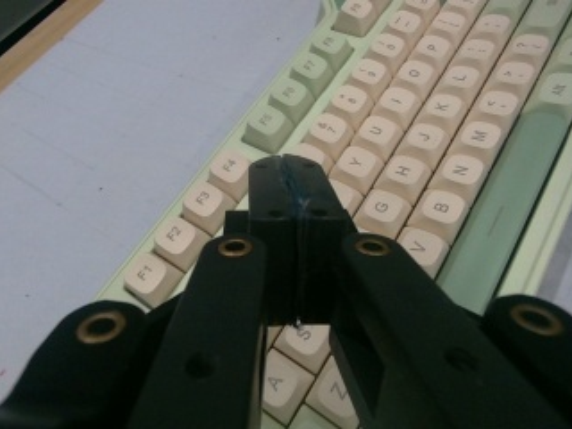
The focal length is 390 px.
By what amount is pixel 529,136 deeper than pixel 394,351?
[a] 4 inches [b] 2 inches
a
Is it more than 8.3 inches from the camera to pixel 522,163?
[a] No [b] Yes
a
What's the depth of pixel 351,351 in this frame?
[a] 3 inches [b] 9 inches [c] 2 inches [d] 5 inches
a
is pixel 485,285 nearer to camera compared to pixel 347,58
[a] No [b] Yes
b
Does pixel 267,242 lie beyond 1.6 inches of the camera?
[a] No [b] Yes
b
